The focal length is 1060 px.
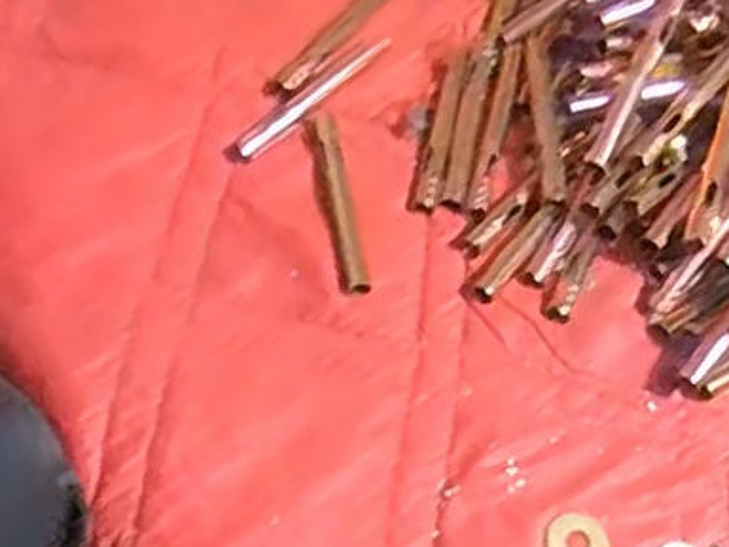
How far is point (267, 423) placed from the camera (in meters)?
0.384

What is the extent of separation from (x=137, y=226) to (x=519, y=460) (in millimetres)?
175

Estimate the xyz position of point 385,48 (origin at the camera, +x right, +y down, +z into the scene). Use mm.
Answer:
(9, -101, 482)

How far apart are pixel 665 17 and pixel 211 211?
20.4 cm

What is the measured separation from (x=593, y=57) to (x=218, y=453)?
0.767 ft

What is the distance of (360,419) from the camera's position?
0.391 m

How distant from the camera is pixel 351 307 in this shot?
413mm

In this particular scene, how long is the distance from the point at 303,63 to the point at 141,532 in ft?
0.718

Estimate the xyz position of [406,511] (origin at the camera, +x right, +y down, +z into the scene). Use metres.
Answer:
(0.015, 0.084, 0.375)

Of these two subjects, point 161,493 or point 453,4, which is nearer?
point 161,493

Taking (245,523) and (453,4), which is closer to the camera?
(245,523)

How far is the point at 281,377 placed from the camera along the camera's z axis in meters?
0.395

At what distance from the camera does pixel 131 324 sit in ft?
1.310

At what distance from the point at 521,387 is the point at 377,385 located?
2.14 inches

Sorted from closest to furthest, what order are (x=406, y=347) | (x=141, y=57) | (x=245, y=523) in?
(x=245, y=523) < (x=406, y=347) < (x=141, y=57)

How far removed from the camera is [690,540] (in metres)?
0.377

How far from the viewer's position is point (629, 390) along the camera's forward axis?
1.334 ft

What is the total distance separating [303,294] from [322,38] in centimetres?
13.1

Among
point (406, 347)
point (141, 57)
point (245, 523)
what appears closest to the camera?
point (245, 523)

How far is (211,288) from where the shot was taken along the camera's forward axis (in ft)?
1.352

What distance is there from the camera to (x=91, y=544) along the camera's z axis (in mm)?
365

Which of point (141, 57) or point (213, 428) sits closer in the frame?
point (213, 428)

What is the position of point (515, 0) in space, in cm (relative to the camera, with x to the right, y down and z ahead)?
(7.0, -12.7, 50.3)
